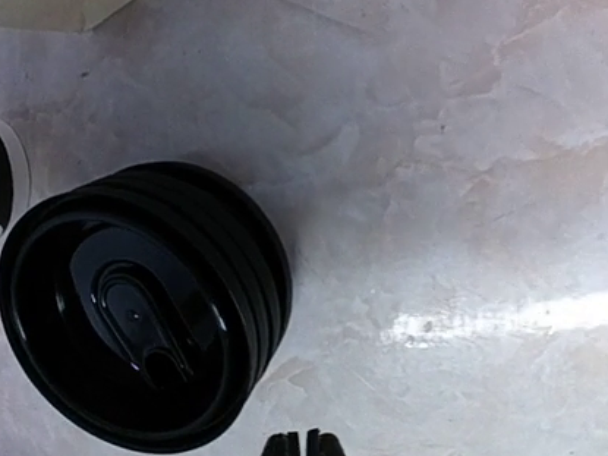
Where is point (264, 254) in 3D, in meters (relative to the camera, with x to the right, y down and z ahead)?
(-0.014, 0.009, 0.177)

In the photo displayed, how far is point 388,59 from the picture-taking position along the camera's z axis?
0.16m

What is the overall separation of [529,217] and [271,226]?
9.0cm

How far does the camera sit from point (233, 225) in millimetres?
165

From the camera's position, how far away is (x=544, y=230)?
0.16 meters

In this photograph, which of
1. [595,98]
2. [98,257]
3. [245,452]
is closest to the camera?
[595,98]

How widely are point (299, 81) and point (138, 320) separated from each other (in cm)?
9.7

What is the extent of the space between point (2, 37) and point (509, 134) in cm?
23.3

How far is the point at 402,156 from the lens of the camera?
0.550 feet

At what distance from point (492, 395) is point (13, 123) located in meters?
0.24

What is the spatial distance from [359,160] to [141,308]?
8.7 cm

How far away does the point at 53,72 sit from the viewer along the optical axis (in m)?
0.21

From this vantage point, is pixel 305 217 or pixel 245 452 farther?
pixel 245 452

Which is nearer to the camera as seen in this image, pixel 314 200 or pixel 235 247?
pixel 235 247

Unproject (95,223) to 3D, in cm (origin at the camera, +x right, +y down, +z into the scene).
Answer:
(-6.7, -0.1, 15.9)

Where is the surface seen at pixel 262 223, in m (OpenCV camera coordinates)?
(-0.015, -0.002, 0.184)

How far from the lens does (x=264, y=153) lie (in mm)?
183

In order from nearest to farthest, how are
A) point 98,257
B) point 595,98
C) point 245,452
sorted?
point 595,98
point 98,257
point 245,452

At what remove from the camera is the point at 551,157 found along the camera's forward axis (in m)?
0.15

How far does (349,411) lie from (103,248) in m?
0.11

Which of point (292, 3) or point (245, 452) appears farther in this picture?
point (245, 452)

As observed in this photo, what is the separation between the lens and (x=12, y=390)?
10.80 inches

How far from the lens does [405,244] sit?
174 millimetres
